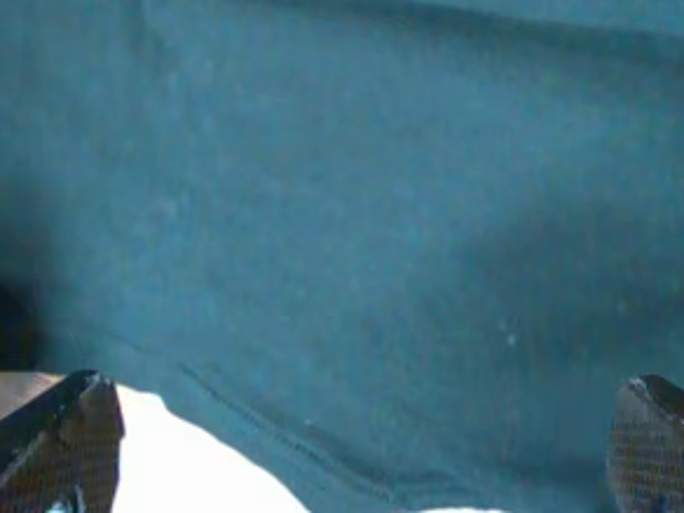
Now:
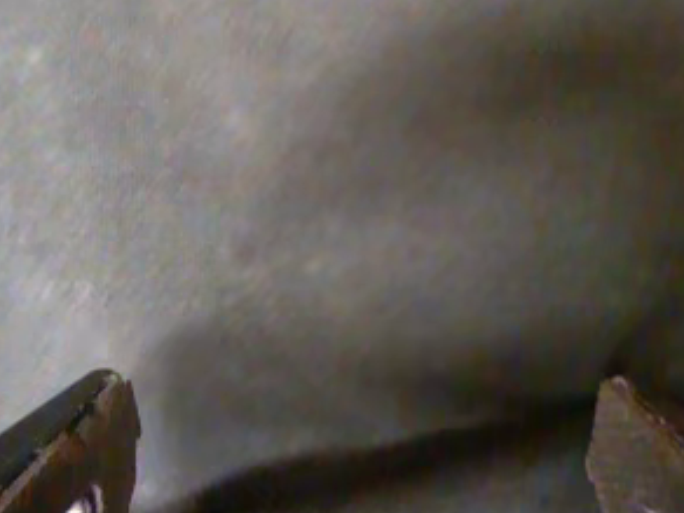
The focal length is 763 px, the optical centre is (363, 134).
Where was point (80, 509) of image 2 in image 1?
on the gripper
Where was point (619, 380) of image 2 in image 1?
on the gripper
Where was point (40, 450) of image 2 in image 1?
on the gripper
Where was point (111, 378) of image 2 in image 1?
on the gripper
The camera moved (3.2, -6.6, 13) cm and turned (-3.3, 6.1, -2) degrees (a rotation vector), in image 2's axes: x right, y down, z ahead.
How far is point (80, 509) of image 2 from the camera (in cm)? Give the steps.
In image 1: it moves with the camera, so can't triangulate
Estimated depth ≈ 8.2 cm
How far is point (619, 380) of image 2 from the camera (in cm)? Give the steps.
In image 1: it moves with the camera, so can't triangulate
Estimated depth ≈ 9.2 cm
